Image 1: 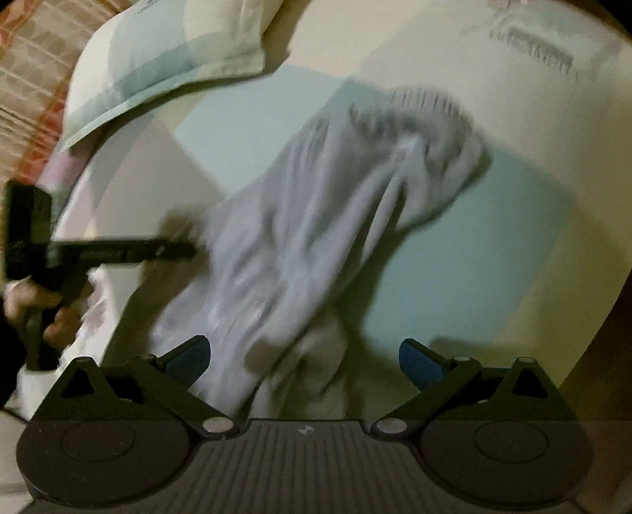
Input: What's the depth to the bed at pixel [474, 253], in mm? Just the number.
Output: 170
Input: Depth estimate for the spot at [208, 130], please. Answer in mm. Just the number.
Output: 345
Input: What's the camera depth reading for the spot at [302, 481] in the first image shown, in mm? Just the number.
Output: 43
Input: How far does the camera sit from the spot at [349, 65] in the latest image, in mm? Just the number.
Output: 257
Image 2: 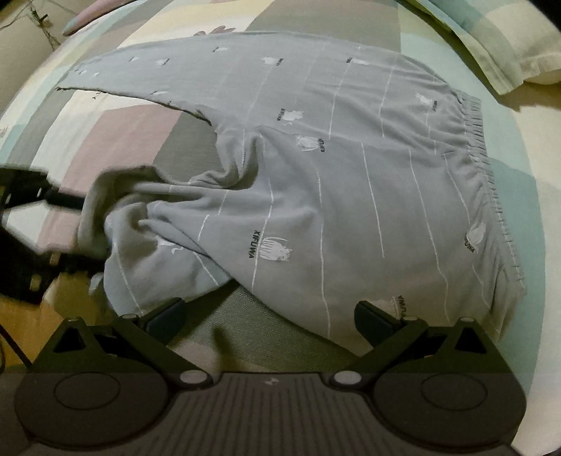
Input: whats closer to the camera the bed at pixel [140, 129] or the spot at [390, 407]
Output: spot at [390, 407]
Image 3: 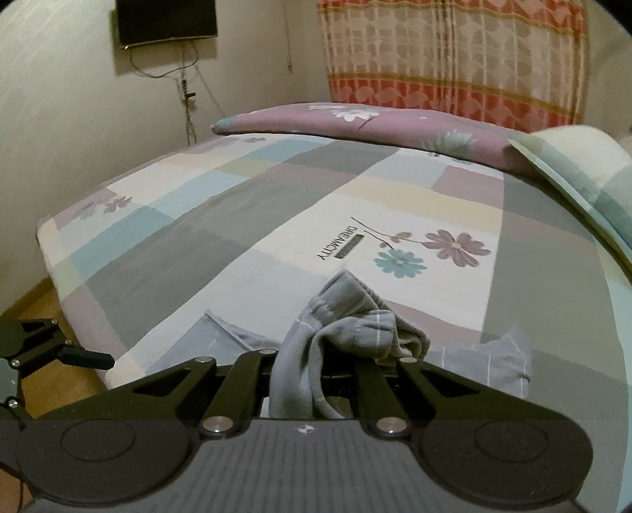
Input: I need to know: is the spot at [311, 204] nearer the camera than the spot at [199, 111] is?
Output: yes
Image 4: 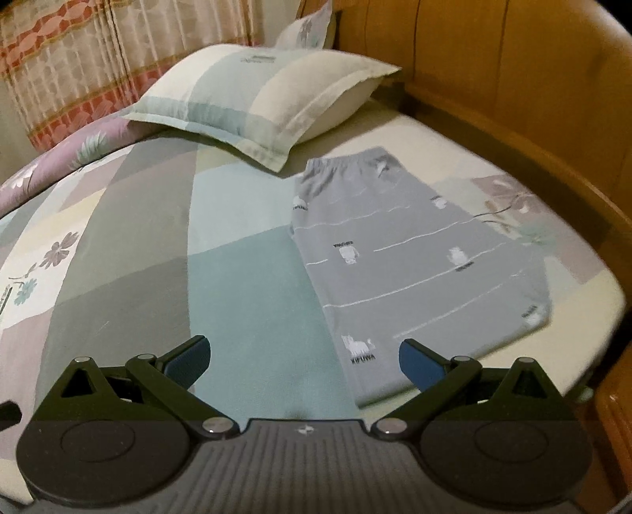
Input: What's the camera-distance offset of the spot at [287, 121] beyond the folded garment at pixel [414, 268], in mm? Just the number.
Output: 173
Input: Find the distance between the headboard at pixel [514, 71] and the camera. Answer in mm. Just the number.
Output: 289
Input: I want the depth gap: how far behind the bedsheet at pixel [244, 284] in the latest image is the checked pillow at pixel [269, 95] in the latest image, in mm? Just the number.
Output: 138
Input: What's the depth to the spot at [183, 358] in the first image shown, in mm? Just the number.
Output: 103
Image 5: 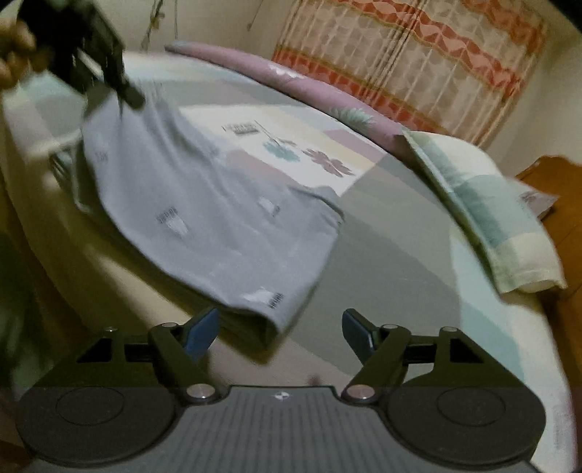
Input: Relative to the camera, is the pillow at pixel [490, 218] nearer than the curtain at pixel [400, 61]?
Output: yes
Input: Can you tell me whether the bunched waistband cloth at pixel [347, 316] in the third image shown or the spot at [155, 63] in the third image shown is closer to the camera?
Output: bunched waistband cloth at pixel [347, 316] in the third image shown
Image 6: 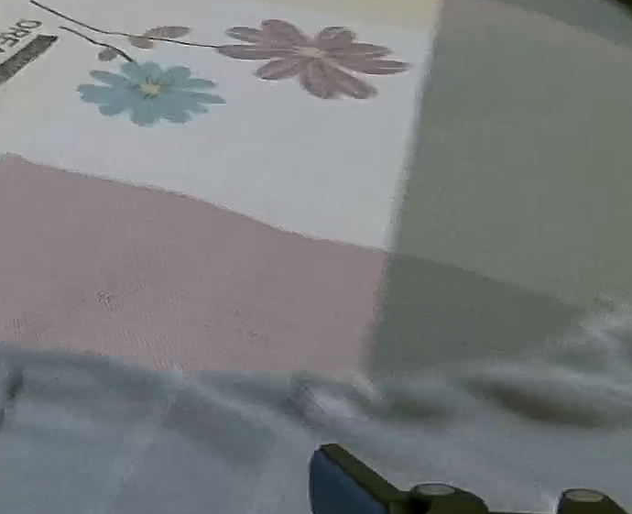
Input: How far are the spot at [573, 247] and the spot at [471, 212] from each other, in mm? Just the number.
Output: 52
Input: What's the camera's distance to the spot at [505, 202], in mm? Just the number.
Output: 315
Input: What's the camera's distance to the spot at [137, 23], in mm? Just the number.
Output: 397
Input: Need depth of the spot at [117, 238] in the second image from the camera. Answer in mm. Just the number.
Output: 171
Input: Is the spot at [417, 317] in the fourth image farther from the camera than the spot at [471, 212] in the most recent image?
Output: no
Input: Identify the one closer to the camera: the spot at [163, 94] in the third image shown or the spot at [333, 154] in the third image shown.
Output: spot at [333, 154] in the third image shown
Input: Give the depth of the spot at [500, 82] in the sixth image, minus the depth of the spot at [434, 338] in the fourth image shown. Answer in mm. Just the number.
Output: 208
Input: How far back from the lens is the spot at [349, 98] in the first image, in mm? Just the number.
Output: 244
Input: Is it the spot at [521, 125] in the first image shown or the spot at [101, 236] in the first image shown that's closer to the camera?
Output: spot at [521, 125] in the first image shown
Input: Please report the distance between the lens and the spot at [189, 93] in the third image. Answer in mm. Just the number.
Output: 1557
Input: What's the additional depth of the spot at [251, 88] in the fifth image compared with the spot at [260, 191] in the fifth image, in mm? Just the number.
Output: 525
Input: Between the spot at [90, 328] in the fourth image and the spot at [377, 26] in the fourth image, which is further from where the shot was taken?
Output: spot at [377, 26] in the fourth image
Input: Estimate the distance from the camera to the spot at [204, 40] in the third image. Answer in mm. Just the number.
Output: 1453
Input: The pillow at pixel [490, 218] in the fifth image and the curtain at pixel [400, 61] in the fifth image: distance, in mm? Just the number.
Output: 2176
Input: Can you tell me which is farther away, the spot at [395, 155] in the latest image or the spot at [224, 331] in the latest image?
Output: spot at [395, 155] in the latest image
